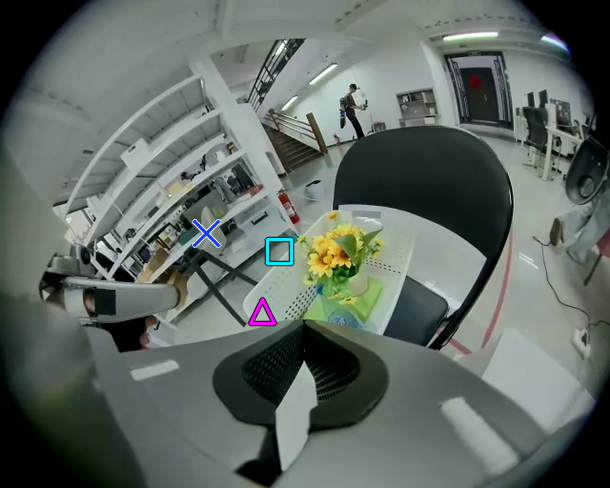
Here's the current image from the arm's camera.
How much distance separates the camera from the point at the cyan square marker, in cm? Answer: About 152.8cm.
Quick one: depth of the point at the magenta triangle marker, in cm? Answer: About 30.7cm.
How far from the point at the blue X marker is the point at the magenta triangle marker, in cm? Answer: About 92.7cm.
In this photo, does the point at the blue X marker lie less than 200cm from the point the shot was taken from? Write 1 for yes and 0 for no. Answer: 1
